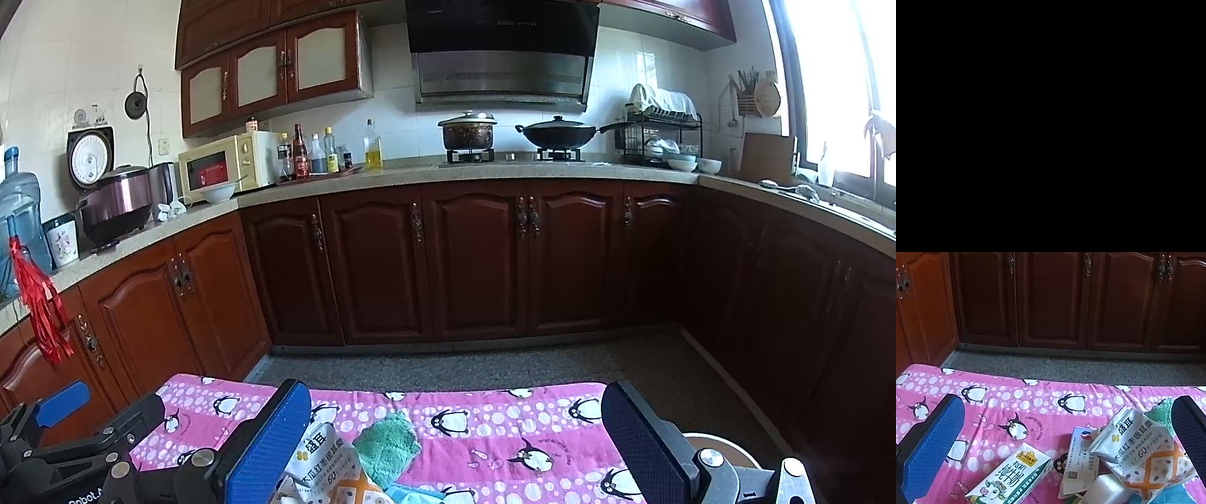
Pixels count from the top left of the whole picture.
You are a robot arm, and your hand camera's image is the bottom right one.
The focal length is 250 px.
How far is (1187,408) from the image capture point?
3.89 inches

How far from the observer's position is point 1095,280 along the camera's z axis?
46.97 inches

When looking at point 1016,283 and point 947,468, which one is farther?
point 1016,283

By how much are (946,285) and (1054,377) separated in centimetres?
79.2

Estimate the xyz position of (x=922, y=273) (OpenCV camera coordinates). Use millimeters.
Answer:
(-612, -457, 975)

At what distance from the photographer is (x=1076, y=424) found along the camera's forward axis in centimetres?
41.9

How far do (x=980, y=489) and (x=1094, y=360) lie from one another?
1.302 meters

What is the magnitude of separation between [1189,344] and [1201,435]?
153.7 centimetres

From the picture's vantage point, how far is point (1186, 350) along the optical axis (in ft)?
4.601

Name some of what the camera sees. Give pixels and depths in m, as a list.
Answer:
- milk carton (1009, 482): 0.290 m
- snack pouch (1136, 442): 0.288 m
- pink penguin cloth (1032, 402): 0.462 m

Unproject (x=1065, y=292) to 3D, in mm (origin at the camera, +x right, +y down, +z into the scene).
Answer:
(73, -449, 1250)

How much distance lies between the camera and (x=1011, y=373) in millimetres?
1388

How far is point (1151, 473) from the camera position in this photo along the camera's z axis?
0.258m

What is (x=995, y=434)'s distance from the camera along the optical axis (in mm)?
399

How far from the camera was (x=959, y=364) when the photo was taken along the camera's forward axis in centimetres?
142.0

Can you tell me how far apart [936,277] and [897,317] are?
0.355m

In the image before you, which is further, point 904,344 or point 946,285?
point 946,285

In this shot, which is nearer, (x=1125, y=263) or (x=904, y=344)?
(x=904, y=344)
